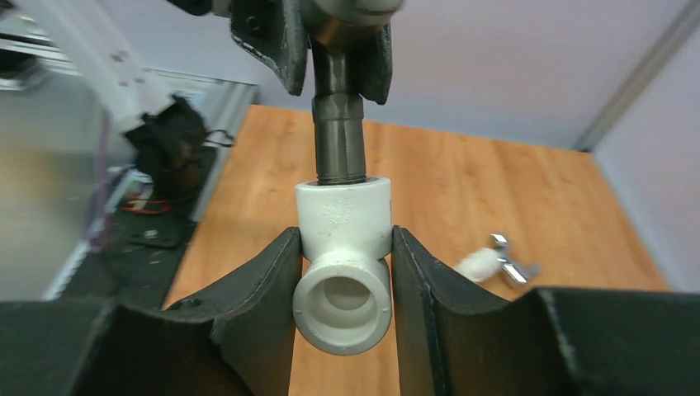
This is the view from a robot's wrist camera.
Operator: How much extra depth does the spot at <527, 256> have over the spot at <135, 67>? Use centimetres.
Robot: 14.2 centimeters
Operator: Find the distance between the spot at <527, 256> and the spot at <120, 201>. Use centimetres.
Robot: 60.6 centimeters
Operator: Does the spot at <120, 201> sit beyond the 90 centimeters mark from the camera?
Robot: No
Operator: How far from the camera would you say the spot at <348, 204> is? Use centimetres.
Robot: 12.7 centimeters
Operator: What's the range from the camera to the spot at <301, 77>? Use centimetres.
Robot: 11.4 centimeters
